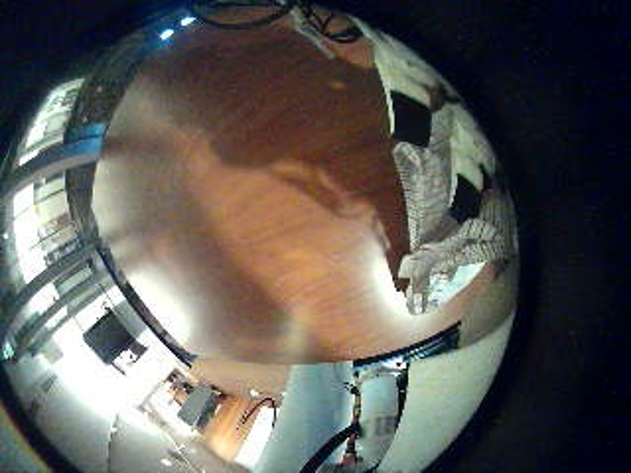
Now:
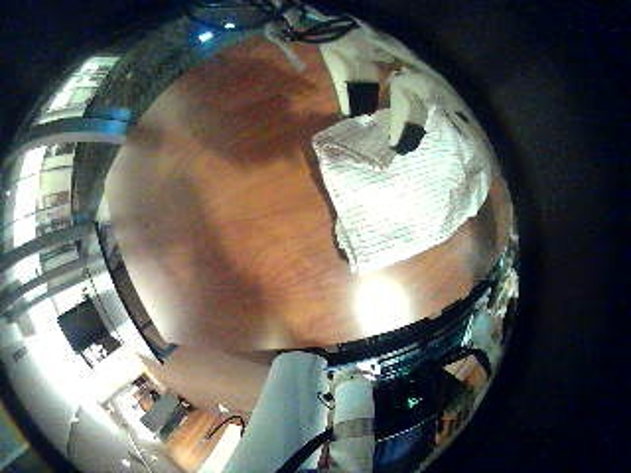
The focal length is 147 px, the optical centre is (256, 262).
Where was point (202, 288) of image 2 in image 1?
[213, 308]
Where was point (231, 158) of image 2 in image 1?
[212, 155]
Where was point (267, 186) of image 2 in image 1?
[267, 187]
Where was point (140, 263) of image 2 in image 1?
[146, 284]
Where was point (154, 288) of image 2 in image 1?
[166, 307]
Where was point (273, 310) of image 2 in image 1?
[294, 328]
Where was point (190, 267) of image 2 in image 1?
[195, 288]
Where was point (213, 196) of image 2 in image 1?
[201, 208]
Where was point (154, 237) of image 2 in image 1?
[151, 259]
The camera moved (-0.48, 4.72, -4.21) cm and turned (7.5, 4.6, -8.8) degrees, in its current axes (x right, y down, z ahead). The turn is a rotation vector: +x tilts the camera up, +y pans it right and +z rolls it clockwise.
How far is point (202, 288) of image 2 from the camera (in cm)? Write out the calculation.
Same point in image 1: (213, 308)
Lens distortion: small
With the camera's turn undone = (213, 308) rotated by (-7.5, -4.6, 8.8) degrees = (189, 323)
Parallax in y = 323 - 288 = 35 px
Pixels from centre = 323 - 262 = 61 px
Depth = (focal length * move down - pixels from centre * move ahead) / parallax = (147 * 4.72 - 61 * (-4.21)) / 35 = (693.84 - (-256.81)) / 35 = 950.65 / 35 = 27.2 cm
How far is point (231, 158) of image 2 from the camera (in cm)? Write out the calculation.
Same point in image 1: (212, 155)
Lens distortion: too large to triangulate
Estimated depth: about 17.5 cm
